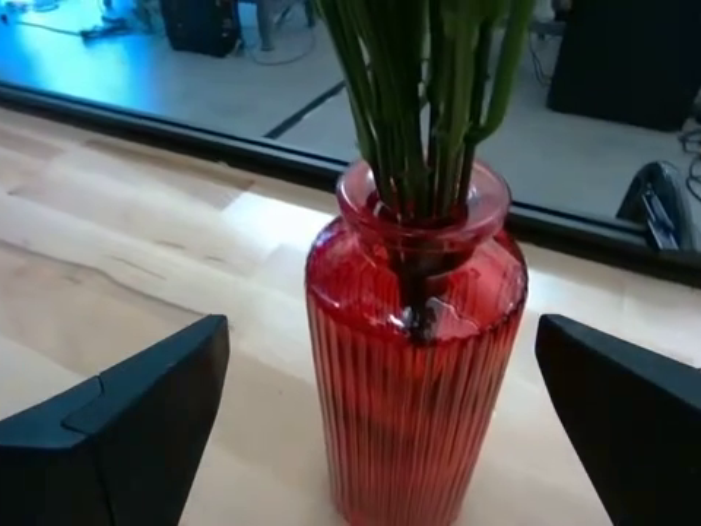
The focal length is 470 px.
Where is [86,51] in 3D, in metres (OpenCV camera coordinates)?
(-1.778, -1.422, 3.155)

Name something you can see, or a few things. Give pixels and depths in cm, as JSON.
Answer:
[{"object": "red ribbed vase", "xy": [414, 364], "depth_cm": 9.8}]

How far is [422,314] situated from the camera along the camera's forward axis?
95 millimetres

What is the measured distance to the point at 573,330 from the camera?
9.4 cm

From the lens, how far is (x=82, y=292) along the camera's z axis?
26.3 centimetres

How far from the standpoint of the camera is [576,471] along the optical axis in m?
0.183

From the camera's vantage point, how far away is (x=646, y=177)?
28.2 cm

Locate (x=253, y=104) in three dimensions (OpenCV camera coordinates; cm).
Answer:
(-50.5, -82.3, 245.5)

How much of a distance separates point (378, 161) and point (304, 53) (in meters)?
3.239

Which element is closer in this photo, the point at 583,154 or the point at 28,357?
the point at 28,357

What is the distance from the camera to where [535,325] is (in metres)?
0.237

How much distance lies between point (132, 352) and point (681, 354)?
261 mm

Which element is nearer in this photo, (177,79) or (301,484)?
(301,484)

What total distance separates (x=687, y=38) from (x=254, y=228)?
2.310 metres

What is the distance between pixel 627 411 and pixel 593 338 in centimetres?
1.6

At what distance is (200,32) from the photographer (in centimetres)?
296.3

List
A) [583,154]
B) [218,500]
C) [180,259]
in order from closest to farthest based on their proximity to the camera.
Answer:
[218,500] < [180,259] < [583,154]

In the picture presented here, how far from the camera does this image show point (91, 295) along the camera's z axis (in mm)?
261
